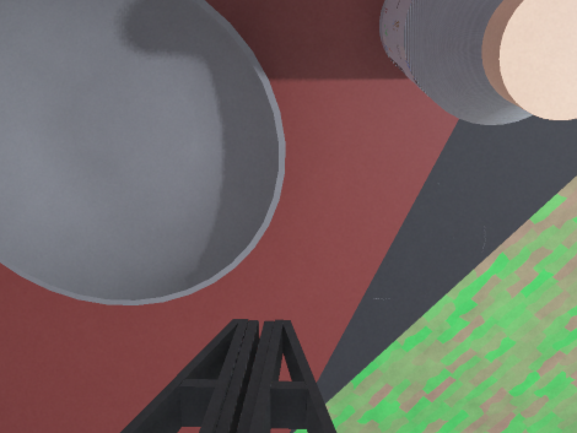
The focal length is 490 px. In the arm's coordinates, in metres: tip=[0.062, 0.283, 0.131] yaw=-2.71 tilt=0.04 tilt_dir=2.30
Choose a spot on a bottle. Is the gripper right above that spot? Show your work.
Bottle: pixel (526, 42)
Spot straight below the gripper: (305, 127)
Error right in the picture ≈ 0.053 m
Error up in the picture ≈ 0.055 m
Picture right, in the arm's axes = (cos(yaw), sin(yaw)) = (cos(-2.71), sin(-2.71)) = (-0.908, -0.418)
Picture up, in the arm's axes = (-sin(yaw), cos(yaw)) = (0.418, -0.908)
Move = error right · picture right + error up · picture up = 0.053 · (-0.908, -0.418) + 0.055 · (0.418, -0.908) = (-0.025, -0.072) m
Goal = tip + move = (0.062, 0.283) + (-0.025, -0.072) = (0.037, 0.211) m
Length of the move = √((-0.025)² + (-0.072)²) = 0.076 m
Lined up (within 0.02 m)? 0.076 ≥ 0.02, so no
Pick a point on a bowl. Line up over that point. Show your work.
Bowl: pixel (128, 133)
Spot straight below the gripper: (305, 127)
Error right in the picture ≈ -0.092 m
Error up in the picture ≈ -0.005 m
Picture right, in the arm's axes = (cos(yaw), sin(yaw)) = (cos(-2.71), sin(-2.71)) = (-0.908, -0.418)
Picture up, in the arm's axes = (-sin(yaw), cos(yaw)) = (0.418, -0.908)
Move = error right · picture right + error up · picture up = -0.092 · (-0.908, -0.418) + (-0.005) · (0.418, -0.908) = (0.081, 0.043) m
Goal = tip + move = (0.062, 0.283) + (0.081, 0.043) = (0.143, 0.326) m
Length of the move = √(0.081² + 0.043²) = 0.092 m
Lined up already (within 0.02 m)? 0.092 ≥ 0.02, so no
